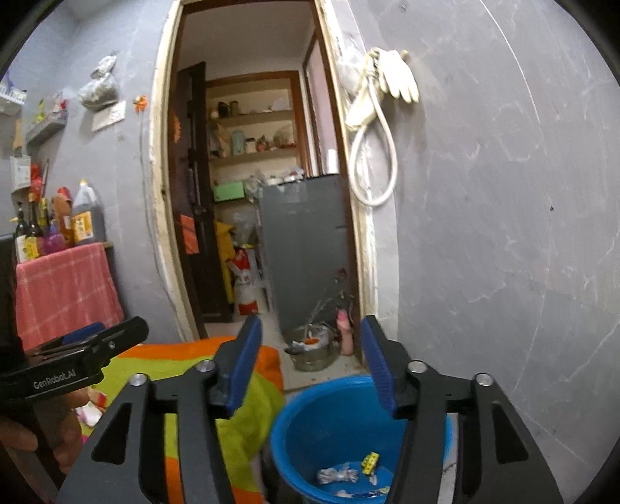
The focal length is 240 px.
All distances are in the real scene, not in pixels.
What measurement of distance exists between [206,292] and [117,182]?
1063 mm

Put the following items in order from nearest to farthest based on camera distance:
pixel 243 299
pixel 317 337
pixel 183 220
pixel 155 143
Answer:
pixel 155 143 → pixel 317 337 → pixel 183 220 → pixel 243 299

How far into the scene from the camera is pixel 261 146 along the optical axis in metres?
1.905

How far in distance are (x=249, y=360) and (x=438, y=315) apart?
71.9cm

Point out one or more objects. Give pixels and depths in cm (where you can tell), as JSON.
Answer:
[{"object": "white-and-pink scrap", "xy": [90, 414]}, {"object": "grey wall", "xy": [503, 233], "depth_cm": 37.6}, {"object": "crumpled clear wrapper", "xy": [336, 473]}, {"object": "small yellow wrapper", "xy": [369, 461]}]

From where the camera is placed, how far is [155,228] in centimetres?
70.1

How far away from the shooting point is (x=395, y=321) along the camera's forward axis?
92.4cm

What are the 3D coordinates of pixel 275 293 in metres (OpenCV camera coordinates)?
(-0.161, 0.177, 1.198)

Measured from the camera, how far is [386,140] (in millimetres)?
764

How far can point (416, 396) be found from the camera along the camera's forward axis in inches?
2.68

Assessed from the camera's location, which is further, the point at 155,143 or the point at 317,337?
the point at 317,337

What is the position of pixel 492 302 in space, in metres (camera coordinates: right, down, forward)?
(0.431, 0.102, 0.425)

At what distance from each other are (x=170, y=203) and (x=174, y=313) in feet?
1.319

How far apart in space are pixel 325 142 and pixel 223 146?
2.954ft

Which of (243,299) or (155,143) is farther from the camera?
(243,299)

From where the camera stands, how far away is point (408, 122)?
2.010 ft

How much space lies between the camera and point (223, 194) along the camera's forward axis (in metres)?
1.773

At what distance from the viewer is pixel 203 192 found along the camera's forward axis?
4.863 ft
